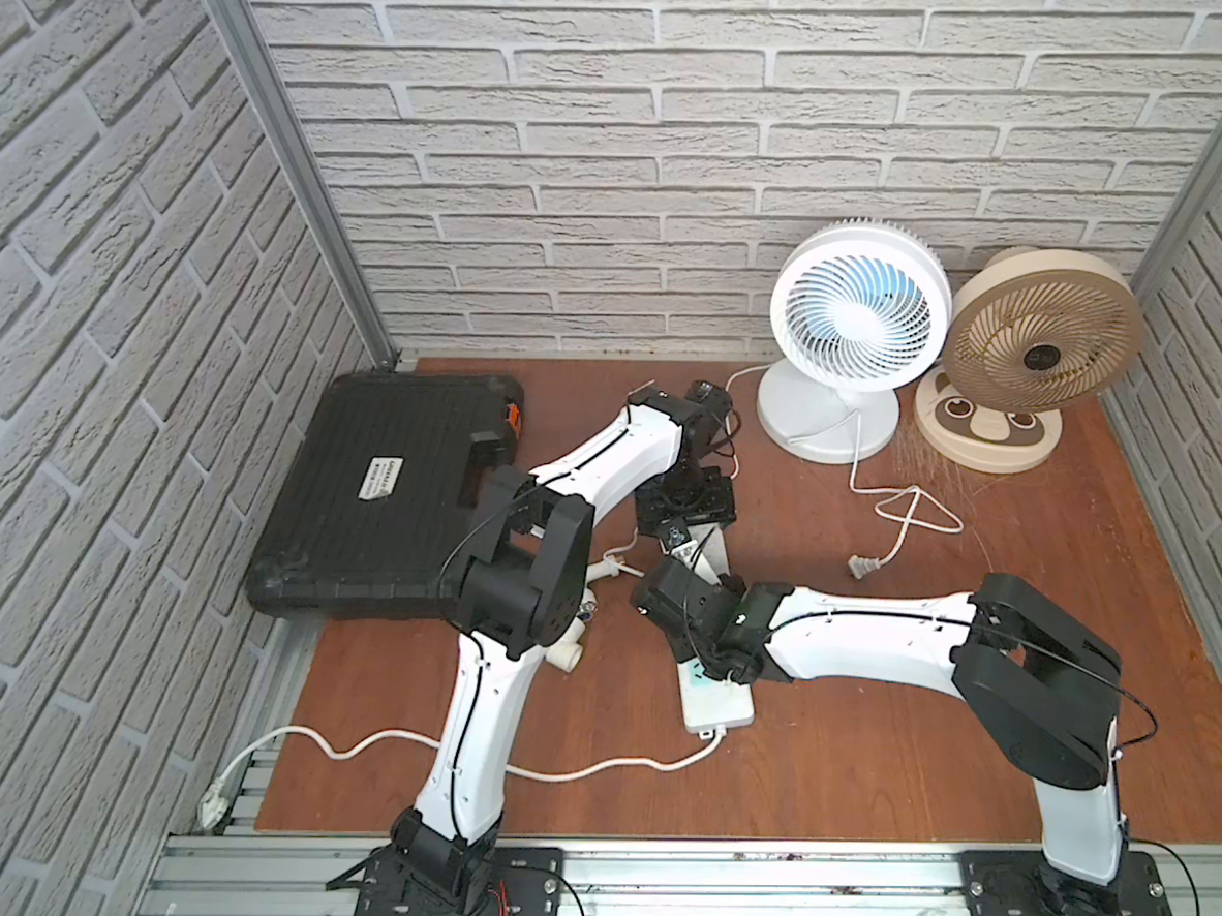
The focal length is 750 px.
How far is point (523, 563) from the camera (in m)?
0.61
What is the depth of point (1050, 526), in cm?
103.9
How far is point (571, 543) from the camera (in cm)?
57.9
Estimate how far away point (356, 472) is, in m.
0.98
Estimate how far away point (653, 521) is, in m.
0.91
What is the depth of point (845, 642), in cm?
57.8
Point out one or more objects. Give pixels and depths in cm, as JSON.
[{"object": "white fan cable with plug", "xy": [910, 508], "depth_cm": 92.6}, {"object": "white desk fan", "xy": [858, 310], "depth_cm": 90.5}, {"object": "beige bear desk fan", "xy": [1033, 334], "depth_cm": 91.9}, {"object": "black plastic tool case", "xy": [391, 481], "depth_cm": 98.2}]
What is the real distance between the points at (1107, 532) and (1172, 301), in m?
0.36
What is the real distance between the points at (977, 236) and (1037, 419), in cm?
28.7
